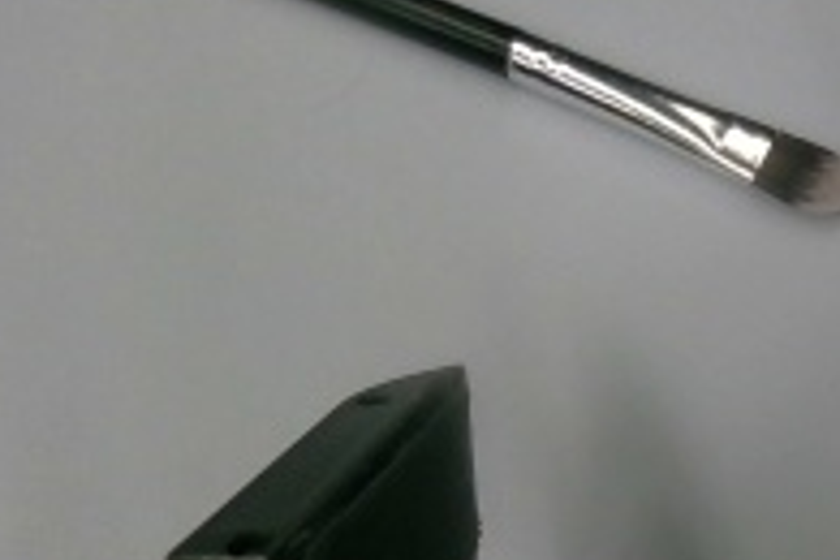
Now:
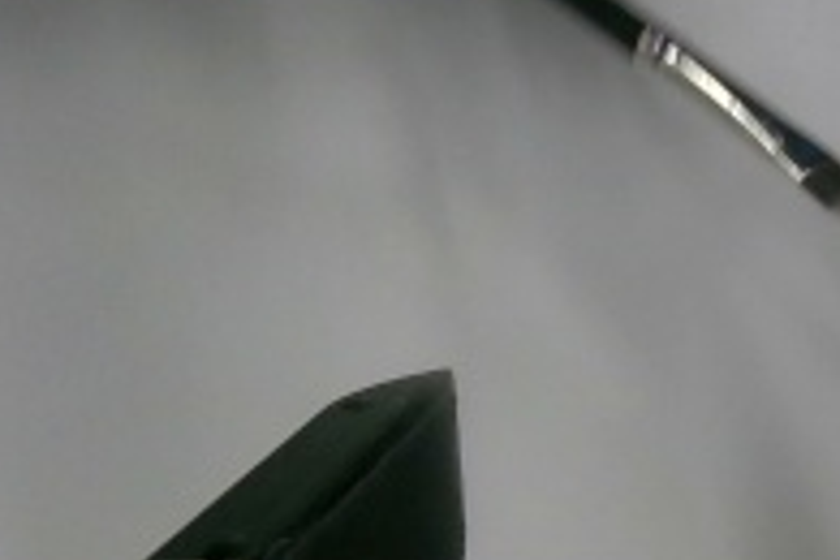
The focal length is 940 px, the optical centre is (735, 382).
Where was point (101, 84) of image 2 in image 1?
out of view
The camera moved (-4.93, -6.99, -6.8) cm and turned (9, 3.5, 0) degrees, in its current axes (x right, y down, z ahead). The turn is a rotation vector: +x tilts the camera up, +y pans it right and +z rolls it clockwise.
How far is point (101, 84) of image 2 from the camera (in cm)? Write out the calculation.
In image 1: out of view, so can't triangulate
Estimated depth ≈ 26.4 cm
